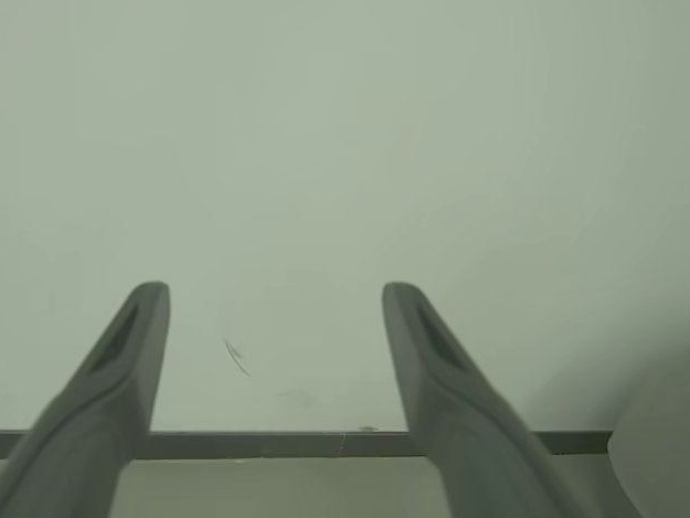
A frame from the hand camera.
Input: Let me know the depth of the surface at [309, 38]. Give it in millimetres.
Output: 460 mm
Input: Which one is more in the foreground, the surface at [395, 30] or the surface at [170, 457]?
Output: The surface at [395, 30]
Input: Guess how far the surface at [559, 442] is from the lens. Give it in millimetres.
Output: 834 mm
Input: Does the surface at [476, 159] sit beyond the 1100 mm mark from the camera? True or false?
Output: False
